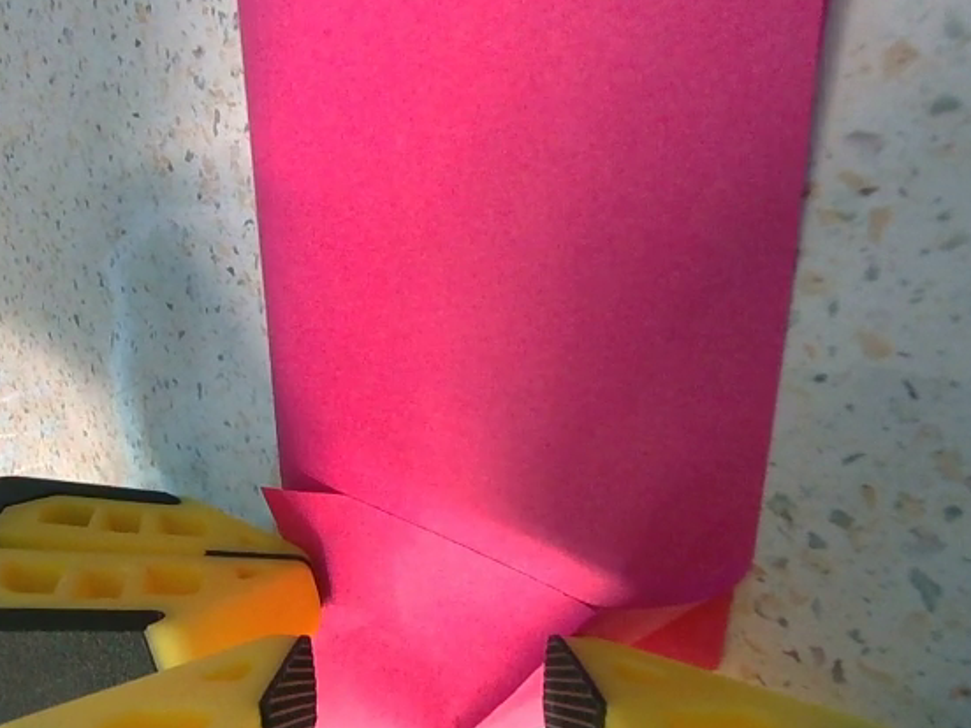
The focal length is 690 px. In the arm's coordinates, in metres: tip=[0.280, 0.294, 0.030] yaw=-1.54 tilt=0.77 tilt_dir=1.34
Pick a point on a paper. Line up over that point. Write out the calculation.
Paper: pixel (528, 187)
Going straight down, the gripper lands at: (525, 603)
Error right in the image ≈ 0.000 m
Error up in the image ≈ 0.062 m
Image right, in the arm's axes = (cos(yaw), sin(yaw)) = (cos(-1.54), sin(-1.54)) = (0.031, -1.000)
Image up, in the arm's axes = (-sin(yaw), cos(yaw)) = (1.000, 0.031)
Move = error right × image right + error up × image up = 0.000 × (0.031, -1.000) + 0.062 × (1.000, 0.031) = (0.062, 0.002) m
Goal = tip + move = (0.280, 0.294) + (0.062, 0.002) = (0.342, 0.296) m
Distance to move = √(0.062² + 0.002²) = 0.062 m
Lined up before the move (within 0.02 m)? 0.062 ≥ 0.02, so no
